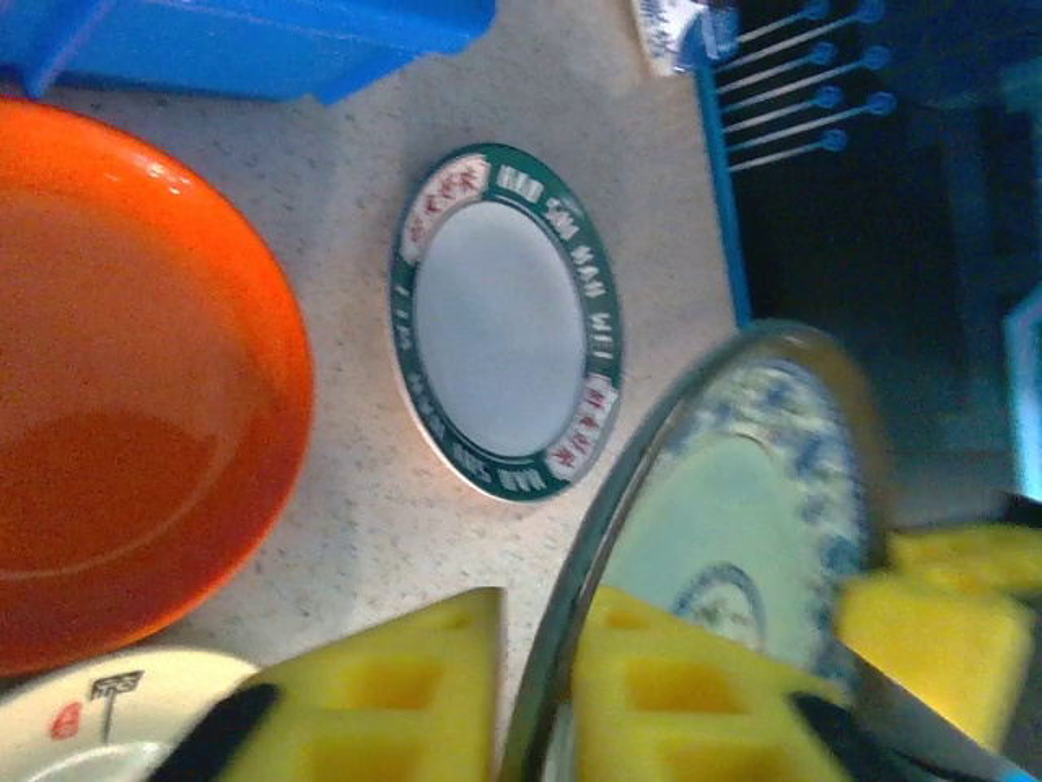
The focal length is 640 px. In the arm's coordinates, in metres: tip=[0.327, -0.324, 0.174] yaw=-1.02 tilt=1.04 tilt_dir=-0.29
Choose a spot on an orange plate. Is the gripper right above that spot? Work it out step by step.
Orange plate: pixel (157, 391)
Where the gripper would land: (130, 547)
Gap right in the image ~ 0.005 m
Gap up in the image ~ 0.048 m
Image right, in the arm's axes = (cos(yaw), sin(yaw)) = (cos(-1.02), sin(-1.02)) = (0.523, -0.852)
Image up, in the arm's axes = (-sin(yaw), cos(yaw)) = (0.852, 0.523)
Move = gap right * image right + gap up * image up = 0.005 * (0.523, -0.852) + 0.048 * (0.852, 0.523) = (0.044, 0.021) m
Goal = tip + move = (0.327, -0.324) + (0.044, 0.021) = (0.371, -0.303) m
Length of the move = sqrt(0.044**2 + 0.021**2) = 0.049 m
Lined up (within 0.02 m)? 0.049 >= 0.02, so no
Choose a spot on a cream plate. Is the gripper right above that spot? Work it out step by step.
Cream plate: pixel (100, 720)
Where the gripper would land: (130, 547)
Gap right in the image ~ -0.002 m
Gap up in the image ~ -0.049 m
Image right, in the arm's axes = (cos(yaw), sin(yaw)) = (cos(-1.02), sin(-1.02)) = (0.523, -0.852)
Image up, in the arm's axes = (-sin(yaw), cos(yaw)) = (0.852, 0.523)
Move = gap right * image right + gap up * image up = -0.002 * (0.523, -0.852) + (-0.049) * (0.852, 0.523) = (-0.043, -0.024) m
Goal = tip + move = (0.327, -0.324) + (-0.043, -0.024) = (0.284, -0.348) m
Length of the move = sqrt((-0.043)**2 + (-0.024)**2) = 0.049 m
Lined up (within 0.02 m)? 0.049 >= 0.02, so no
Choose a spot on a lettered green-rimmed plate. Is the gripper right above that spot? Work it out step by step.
Lettered green-rimmed plate: pixel (505, 302)
Where the gripper would land: (130, 547)
Gap right in the image ~ 0.168 m
Gap up in the image ~ 0.114 m
Image right, in the arm's axes = (cos(yaw), sin(yaw)) = (cos(-1.02), sin(-1.02)) = (0.523, -0.852)
Image up, in the arm's axes = (-sin(yaw), cos(yaw)) = (0.852, 0.523)
Move = gap right * image right + gap up * image up = 0.168 * (0.523, -0.852) + 0.114 * (0.852, 0.523) = (0.185, -0.084) m
Goal = tip + move = (0.327, -0.324) + (0.185, -0.084) = (0.512, -0.408) m
Length of the move = sqrt(0.185**2 + (-0.084)**2) = 0.203 m
Lined up (within 0.02 m)? 0.203 >= 0.02, so no
